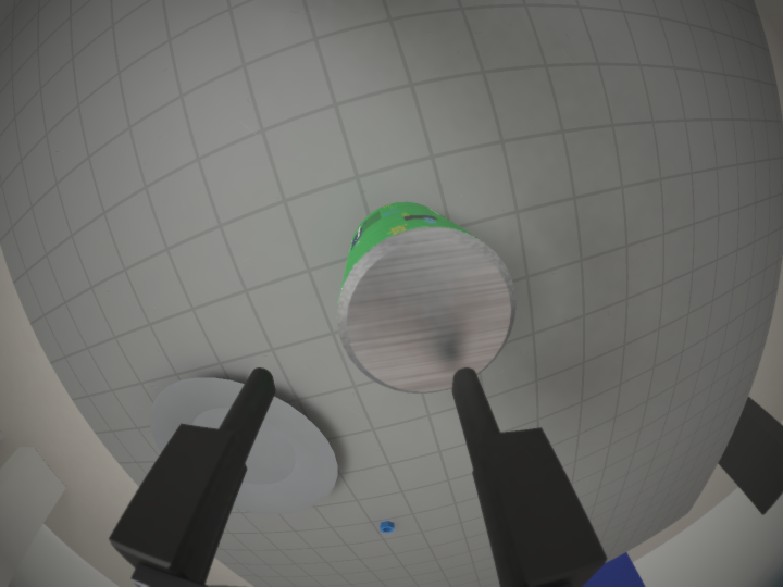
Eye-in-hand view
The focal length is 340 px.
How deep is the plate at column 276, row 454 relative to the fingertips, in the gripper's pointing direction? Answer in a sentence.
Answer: It's 11.1 cm.
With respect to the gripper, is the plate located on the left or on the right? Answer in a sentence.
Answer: I'd say left.
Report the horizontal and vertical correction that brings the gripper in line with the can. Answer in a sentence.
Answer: The move is 2.3 cm to the right and 3.1 cm up.
